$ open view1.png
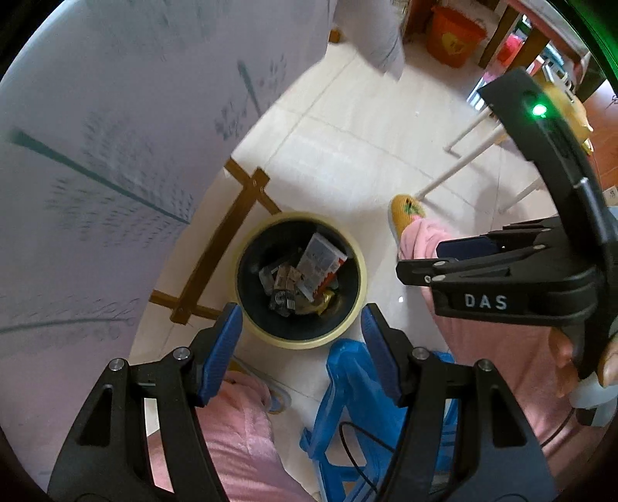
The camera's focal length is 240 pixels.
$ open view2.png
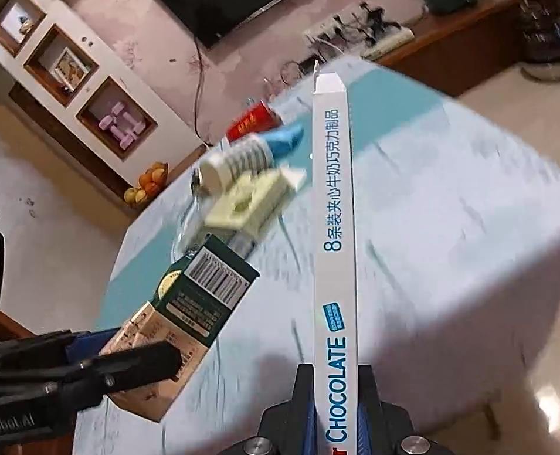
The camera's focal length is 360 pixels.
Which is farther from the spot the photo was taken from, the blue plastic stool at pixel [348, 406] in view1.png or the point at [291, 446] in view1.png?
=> The point at [291, 446] in view1.png.
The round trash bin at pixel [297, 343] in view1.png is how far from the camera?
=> 43.1 cm.
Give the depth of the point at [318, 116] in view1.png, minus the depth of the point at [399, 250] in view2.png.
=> 57.5 cm.
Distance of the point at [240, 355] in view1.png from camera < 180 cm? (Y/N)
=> Y.
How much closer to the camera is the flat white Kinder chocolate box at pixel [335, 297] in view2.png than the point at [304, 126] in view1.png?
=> 70.5 cm.
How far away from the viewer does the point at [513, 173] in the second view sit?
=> 21.0 cm.
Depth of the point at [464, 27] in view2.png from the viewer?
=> 129.9 cm.
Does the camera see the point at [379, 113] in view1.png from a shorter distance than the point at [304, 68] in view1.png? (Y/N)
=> N.
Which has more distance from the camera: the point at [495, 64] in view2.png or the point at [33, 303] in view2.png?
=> The point at [33, 303] in view2.png.
